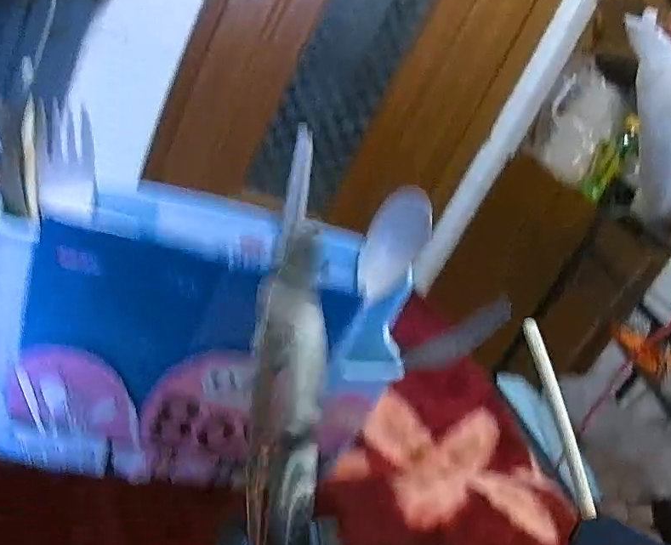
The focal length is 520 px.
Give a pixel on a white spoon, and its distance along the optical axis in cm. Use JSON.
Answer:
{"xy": [395, 239], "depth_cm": 26.6}

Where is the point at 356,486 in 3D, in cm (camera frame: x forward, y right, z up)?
(26.8, 1.3, -11.5)

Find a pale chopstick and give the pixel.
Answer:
(556,400)

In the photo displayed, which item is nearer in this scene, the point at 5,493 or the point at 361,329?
the point at 5,493

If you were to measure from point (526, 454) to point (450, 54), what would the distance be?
124.7cm

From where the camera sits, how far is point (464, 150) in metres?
1.49

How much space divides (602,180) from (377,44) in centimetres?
68.4

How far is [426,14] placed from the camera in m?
1.32

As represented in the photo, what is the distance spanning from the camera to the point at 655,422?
1.928 ft

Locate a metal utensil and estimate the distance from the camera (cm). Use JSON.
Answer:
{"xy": [292, 358], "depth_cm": 11.1}

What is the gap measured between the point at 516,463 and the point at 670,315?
1.476 ft

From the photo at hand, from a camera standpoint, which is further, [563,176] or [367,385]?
[563,176]

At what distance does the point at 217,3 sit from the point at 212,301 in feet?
4.42

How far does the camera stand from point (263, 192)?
59.53 inches

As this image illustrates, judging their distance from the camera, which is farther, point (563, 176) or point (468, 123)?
point (468, 123)

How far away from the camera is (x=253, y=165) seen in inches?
58.13

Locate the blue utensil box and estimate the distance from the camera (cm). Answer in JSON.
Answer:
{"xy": [110, 332], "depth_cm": 17.0}

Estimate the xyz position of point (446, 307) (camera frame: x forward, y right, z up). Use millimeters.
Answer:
(1365, 291, -85)

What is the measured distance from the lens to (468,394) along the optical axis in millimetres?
417

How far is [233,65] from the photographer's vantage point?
4.412 ft

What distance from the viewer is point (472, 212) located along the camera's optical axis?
5.058ft
